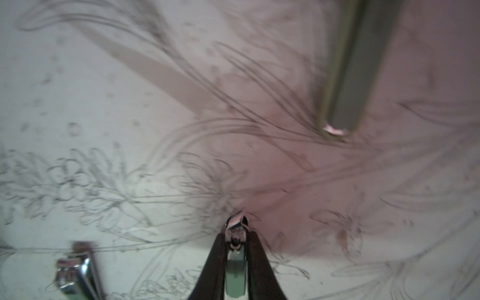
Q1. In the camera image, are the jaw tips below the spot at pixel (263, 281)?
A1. No.

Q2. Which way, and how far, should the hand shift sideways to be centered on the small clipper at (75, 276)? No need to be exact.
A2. Close to 0.09 meters to the left.

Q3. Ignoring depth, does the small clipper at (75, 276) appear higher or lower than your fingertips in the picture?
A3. The small clipper at (75, 276) is lower in the picture.

